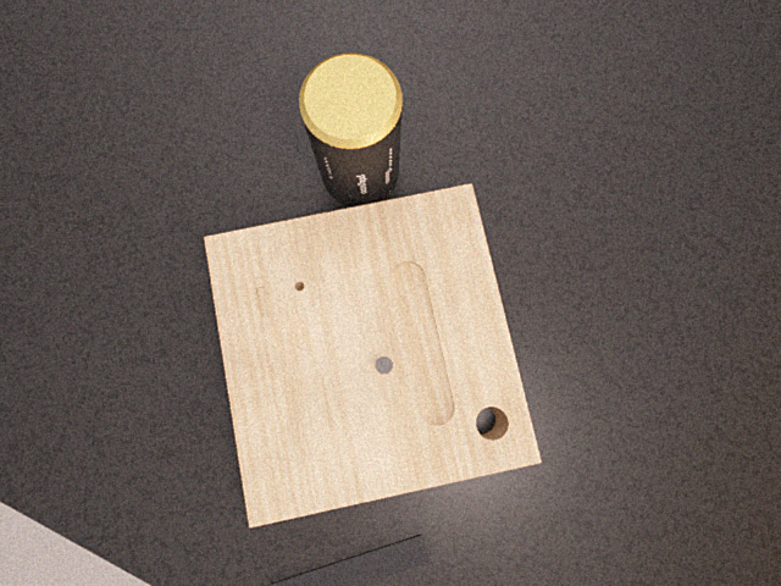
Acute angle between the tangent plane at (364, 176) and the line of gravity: 0°
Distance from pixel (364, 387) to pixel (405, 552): 13 cm
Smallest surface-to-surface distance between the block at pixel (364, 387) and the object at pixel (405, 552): 4 cm
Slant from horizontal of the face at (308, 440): 0°
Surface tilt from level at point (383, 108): 0°
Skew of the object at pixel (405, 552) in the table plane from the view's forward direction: 71°
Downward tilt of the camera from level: 80°
